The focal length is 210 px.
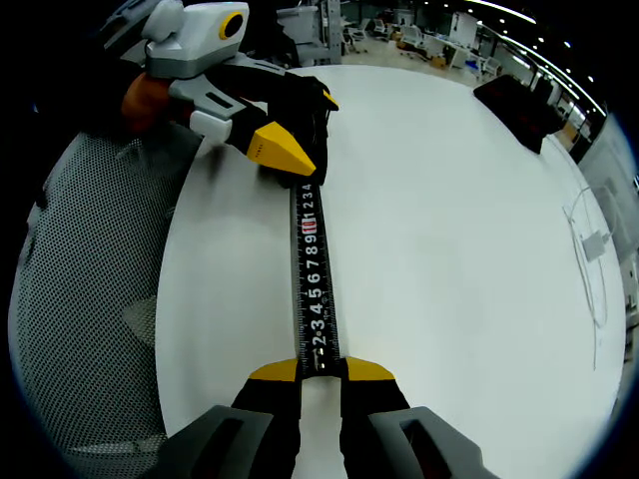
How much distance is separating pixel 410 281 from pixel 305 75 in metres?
0.430

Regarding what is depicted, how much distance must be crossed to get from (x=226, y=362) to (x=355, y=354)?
90mm

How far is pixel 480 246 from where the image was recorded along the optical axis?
151 millimetres

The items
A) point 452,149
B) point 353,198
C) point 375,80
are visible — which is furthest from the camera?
point 375,80

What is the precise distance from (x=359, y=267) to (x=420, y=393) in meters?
0.103

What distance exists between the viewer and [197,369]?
0.395 feet

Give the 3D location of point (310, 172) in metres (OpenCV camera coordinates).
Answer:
(-0.009, -0.058, 0.143)

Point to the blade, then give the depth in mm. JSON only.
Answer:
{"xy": [312, 263], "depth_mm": 127}

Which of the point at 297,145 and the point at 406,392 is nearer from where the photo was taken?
the point at 406,392

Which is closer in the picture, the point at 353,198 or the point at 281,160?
the point at 281,160

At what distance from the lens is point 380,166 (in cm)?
18.9

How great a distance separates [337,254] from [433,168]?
0.145 m

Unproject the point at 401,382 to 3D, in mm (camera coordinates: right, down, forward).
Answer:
(53, 86, 115)

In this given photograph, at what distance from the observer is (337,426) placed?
0.343 feet

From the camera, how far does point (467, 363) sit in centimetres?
11.5

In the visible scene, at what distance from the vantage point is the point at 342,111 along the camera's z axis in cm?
23.4

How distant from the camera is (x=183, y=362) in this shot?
4.81 inches

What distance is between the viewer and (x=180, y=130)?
0.716 ft
